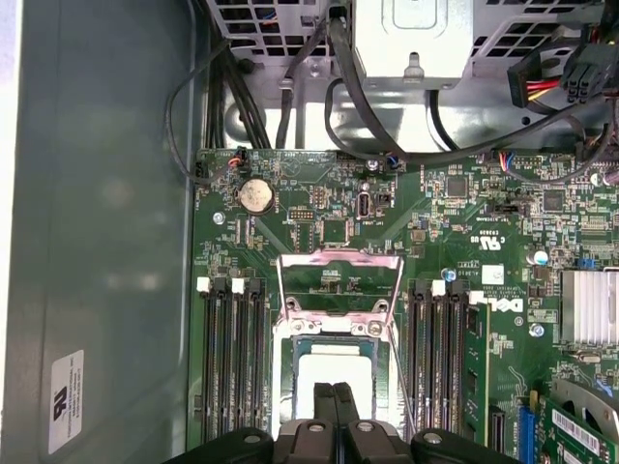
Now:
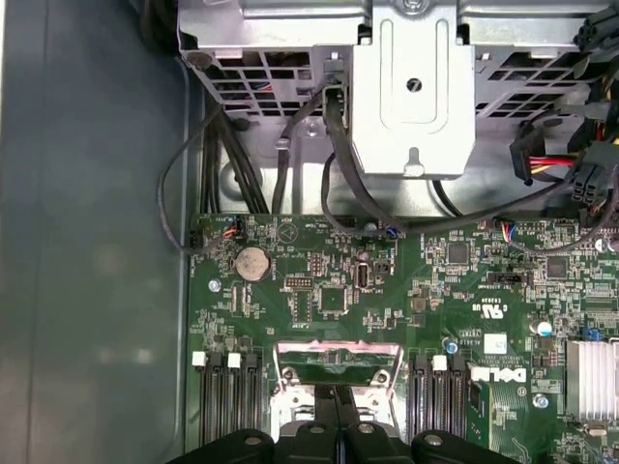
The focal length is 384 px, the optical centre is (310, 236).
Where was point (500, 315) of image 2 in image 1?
[498, 247]
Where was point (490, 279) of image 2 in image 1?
[488, 211]
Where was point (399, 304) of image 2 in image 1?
[400, 235]
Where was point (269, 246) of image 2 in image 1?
[272, 179]
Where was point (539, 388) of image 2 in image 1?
[535, 317]
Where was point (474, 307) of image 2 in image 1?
[472, 239]
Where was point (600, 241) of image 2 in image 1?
[595, 175]
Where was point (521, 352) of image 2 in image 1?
[518, 282]
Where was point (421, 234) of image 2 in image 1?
[421, 166]
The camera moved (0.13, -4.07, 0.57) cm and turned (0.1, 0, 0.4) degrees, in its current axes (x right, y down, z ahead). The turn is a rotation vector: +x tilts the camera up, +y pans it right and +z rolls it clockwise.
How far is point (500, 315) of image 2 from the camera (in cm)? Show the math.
Match in image 1: (498, 247)
Lens distortion: small
Without the rotation = (498, 247) rotated by (-0.1, 0, -0.4) degrees = (498, 246)
Disparity in y = 246 − 315 = -69 px
Pixels from centre = 246 − 236 = 10 px
Depth = (focal length × move down − pixels from centre × move ahead) ÷ disparity = (384 × (-4.07) − 10 × 0.57) ÷ (-69) = (-1562.88 − 5.7) ÷ (-69) = -1568.58 ÷ (-69) = 22.7 cm
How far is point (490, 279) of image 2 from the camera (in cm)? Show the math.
Match in image 1: (488, 211)
Lens distortion: small
Without the rotation = (488, 211) rotated by (-0.1, 0, -0.4) degrees = (488, 210)
Disparity in y = 210 − 279 = -69 px
Pixels from centre = 210 − 236 = -26 px
Depth = (focal length × move down − pixels from centre × move ahead) ÷ disparity = (384 × (-4.07) − (-26) × 0.57) ÷ (-69) = (-1562.88 − (-14.82)) ÷ (-69) = -1548.06 ÷ (-69) = 22.4 cm
